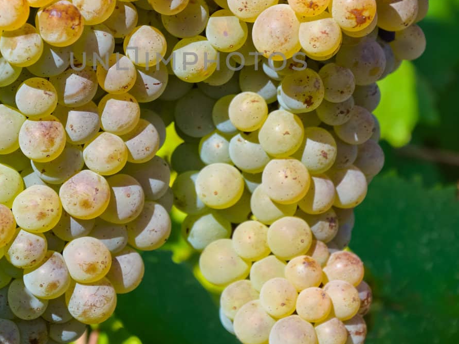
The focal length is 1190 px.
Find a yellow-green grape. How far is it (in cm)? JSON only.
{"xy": [277, 32], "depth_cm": 31.5}
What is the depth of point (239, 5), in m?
0.320
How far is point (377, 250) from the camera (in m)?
0.500
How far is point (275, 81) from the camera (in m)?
0.340
